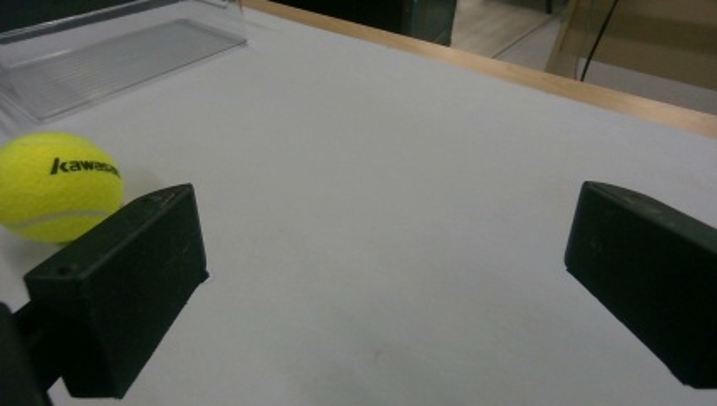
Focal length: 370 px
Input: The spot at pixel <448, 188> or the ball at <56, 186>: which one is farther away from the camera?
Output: the spot at pixel <448, 188>
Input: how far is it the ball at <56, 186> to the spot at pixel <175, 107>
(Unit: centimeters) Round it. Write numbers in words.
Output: eighteen centimetres
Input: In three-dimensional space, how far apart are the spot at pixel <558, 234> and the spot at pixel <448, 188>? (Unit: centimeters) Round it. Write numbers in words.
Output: eight centimetres
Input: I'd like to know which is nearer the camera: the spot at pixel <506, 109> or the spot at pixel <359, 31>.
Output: the spot at pixel <506, 109>
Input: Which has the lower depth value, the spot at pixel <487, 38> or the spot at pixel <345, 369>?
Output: the spot at pixel <345, 369>
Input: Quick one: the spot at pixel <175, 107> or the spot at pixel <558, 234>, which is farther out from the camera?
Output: the spot at pixel <175, 107>
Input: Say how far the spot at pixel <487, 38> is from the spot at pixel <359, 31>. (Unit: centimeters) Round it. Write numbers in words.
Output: two hundred thirteen centimetres
